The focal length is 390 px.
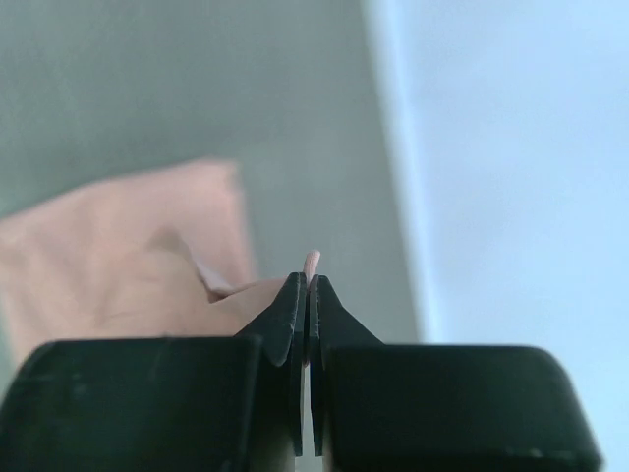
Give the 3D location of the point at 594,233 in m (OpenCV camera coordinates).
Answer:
(0.290, -0.002, 0.397)

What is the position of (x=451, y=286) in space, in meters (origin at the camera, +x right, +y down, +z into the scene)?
(0.197, 0.074, 0.557)

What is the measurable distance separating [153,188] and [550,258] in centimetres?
42.7

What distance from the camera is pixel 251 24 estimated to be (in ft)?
1.149

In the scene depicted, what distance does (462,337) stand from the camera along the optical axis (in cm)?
56.9

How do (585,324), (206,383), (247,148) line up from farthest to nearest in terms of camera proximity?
(585,324) > (247,148) > (206,383)

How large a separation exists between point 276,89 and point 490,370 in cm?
37.5

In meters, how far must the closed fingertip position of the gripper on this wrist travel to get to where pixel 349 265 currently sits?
0.301

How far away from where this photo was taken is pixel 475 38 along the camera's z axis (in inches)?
17.04

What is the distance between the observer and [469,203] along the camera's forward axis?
498 millimetres

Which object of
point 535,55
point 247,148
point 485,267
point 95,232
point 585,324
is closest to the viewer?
point 95,232

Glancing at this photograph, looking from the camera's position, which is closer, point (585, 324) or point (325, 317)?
point (325, 317)

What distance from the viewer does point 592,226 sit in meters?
0.396

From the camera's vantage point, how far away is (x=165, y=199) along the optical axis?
1.048 feet

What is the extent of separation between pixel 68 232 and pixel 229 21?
0.732 ft

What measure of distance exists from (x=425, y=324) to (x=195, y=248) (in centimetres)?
35.2

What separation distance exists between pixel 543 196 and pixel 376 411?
0.470 meters

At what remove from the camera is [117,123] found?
0.294m

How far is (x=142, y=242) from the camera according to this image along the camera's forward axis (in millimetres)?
306

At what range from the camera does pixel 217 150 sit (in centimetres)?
34.3

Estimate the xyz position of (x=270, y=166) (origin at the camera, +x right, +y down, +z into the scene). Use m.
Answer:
(-0.044, -0.067, 0.375)

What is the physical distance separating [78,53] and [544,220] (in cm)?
47.2

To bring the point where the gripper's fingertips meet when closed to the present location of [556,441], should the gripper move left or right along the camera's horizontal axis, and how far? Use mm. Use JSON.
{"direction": "right", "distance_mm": 22}

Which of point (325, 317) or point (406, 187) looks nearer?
point (325, 317)

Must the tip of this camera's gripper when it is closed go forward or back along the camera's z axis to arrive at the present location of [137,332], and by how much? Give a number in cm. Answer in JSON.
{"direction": "forward", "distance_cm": 15.3}

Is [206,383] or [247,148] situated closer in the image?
[206,383]

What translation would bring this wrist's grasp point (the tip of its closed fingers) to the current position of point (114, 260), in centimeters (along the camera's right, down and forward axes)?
(-15.4, 0.1, 14.7)
